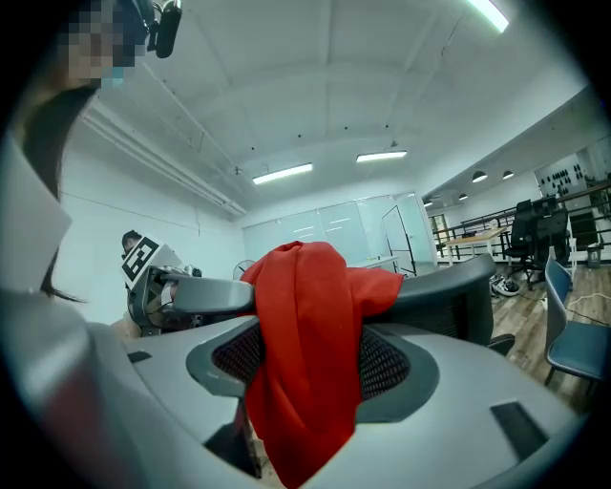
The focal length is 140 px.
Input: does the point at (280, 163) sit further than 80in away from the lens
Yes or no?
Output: yes
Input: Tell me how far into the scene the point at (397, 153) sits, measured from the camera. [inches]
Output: 100
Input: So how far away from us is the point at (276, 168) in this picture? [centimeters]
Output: 347
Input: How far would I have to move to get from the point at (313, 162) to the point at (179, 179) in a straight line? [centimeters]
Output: 305
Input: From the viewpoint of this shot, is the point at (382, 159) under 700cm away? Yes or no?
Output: yes
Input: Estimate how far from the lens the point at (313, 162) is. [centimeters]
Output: 353
